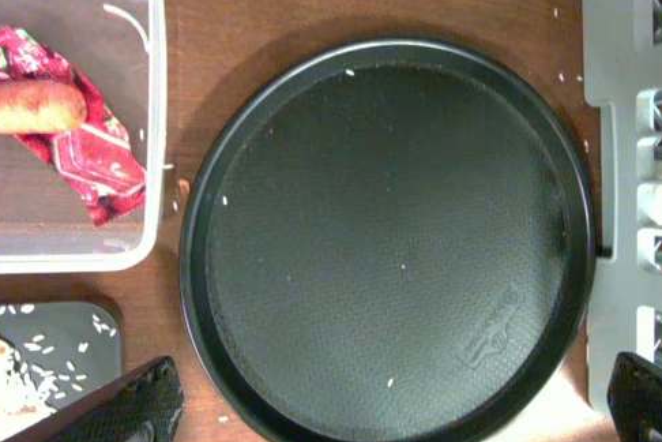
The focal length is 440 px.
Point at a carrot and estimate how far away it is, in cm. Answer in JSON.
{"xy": [11, 107], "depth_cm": 26.3}
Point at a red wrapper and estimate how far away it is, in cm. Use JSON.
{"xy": [87, 152], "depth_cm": 29.3}
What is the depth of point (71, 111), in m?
0.27
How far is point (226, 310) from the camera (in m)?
0.34
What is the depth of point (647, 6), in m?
0.37
